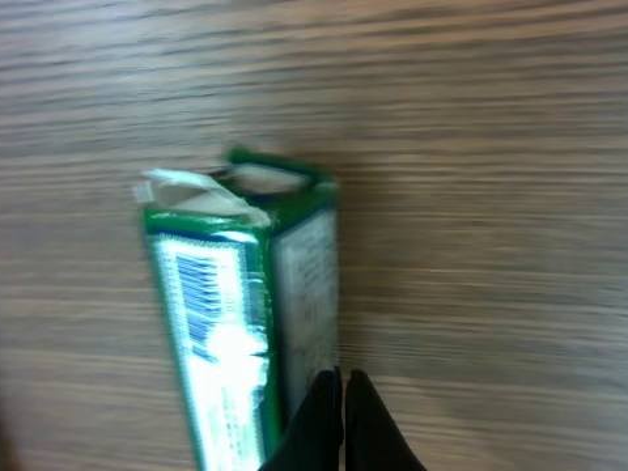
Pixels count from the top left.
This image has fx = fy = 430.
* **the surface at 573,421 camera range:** 4.2 inches
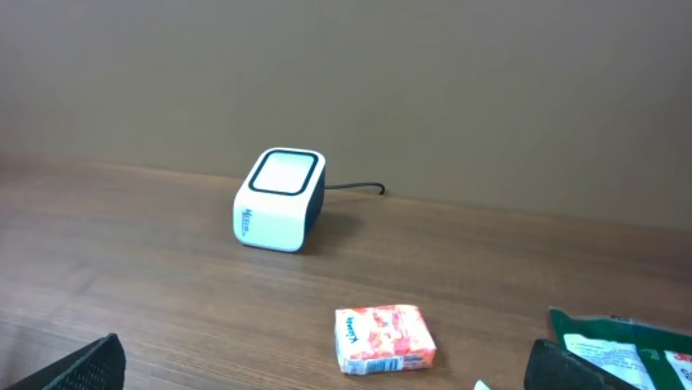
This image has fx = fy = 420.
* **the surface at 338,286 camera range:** 17.0 inches
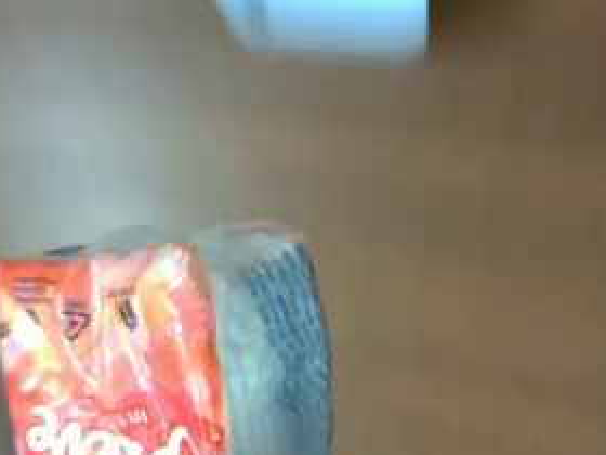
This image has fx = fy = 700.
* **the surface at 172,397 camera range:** 3.6 inches
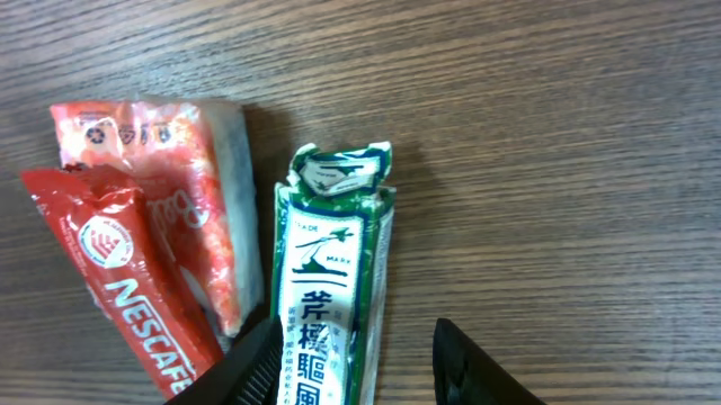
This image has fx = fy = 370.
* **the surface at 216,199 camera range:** 4.2 inches
